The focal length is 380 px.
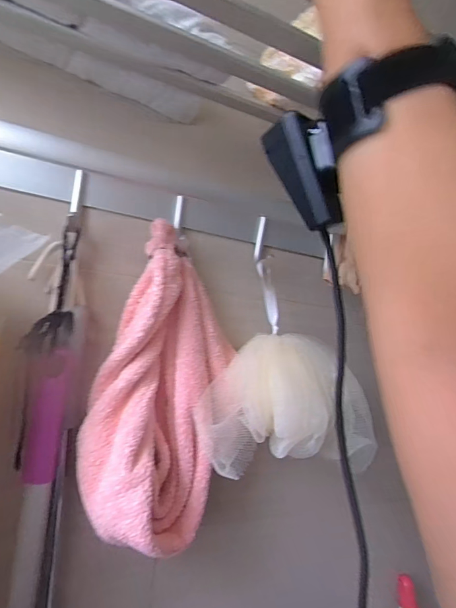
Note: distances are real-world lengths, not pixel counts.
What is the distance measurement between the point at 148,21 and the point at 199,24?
4.3cm

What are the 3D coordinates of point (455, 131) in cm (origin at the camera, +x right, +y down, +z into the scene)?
(9.7, -7.4, 16.2)

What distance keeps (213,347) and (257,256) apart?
133 millimetres

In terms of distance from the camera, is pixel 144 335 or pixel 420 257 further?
pixel 144 335

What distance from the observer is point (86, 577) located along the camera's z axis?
1.494ft

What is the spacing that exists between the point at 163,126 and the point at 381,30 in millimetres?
308

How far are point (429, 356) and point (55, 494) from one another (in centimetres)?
38.1

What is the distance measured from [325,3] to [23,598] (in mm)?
515

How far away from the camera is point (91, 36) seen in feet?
1.08

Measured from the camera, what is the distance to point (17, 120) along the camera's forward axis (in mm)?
390

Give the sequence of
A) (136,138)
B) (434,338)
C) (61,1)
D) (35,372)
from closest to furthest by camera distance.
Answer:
(434,338), (61,1), (35,372), (136,138)

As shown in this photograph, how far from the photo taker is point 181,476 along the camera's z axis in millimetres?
387

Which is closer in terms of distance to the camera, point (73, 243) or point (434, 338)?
point (434, 338)

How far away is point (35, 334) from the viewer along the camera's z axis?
35.6 cm

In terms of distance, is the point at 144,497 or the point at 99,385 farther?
the point at 99,385

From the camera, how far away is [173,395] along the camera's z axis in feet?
1.31

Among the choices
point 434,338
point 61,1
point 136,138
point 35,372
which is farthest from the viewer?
point 136,138

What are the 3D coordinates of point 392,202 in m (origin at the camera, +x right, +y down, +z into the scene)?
(0.075, -0.046, 0.173)

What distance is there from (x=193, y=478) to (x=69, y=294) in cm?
22.6

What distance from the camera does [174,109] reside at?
0.41 m

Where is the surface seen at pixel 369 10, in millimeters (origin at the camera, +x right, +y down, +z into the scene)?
(63, -130, 169)

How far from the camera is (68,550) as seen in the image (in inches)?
17.77

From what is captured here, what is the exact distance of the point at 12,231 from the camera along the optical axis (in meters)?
0.33
